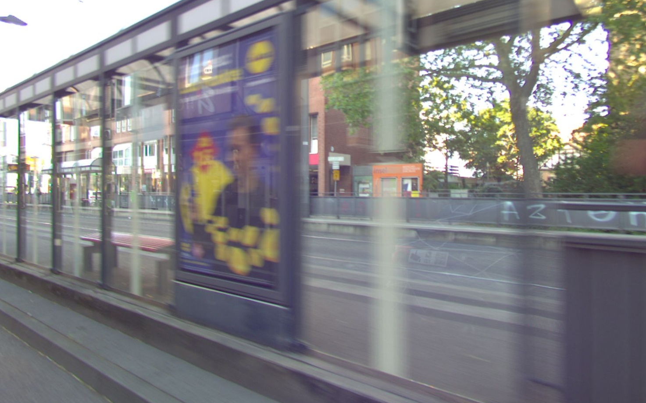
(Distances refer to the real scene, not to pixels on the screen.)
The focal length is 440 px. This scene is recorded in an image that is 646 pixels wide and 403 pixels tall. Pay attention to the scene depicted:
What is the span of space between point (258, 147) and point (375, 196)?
38.6 inches

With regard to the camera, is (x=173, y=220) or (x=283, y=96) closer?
(x=283, y=96)

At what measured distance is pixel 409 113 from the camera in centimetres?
227

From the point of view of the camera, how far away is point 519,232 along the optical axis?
10.2 m

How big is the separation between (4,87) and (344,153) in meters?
6.36

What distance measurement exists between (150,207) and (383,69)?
24191 millimetres

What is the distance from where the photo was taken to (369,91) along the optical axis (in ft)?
7.86

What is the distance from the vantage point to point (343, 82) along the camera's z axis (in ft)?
8.01

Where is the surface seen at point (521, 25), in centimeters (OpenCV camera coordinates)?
(85, -73, 186)

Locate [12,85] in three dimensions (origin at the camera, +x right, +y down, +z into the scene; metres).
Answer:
(-4.98, -1.81, 6.80)

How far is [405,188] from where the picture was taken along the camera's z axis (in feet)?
7.57

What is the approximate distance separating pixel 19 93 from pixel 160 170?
36.3 m

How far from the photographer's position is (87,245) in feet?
25.9

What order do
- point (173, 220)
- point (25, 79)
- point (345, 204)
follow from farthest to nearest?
point (173, 220)
point (25, 79)
point (345, 204)

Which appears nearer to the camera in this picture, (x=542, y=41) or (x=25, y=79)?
(x=542, y=41)

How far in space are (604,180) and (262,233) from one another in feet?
50.6

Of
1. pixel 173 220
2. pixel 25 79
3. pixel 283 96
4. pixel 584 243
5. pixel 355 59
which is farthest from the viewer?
pixel 173 220

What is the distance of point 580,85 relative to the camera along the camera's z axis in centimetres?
2041

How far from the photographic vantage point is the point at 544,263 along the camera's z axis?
8039 mm

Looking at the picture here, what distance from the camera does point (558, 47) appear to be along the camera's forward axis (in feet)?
6.14

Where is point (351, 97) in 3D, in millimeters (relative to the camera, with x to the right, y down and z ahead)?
(162, -584, 2509)

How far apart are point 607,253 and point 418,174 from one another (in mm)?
8541

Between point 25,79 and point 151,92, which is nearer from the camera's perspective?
point 25,79
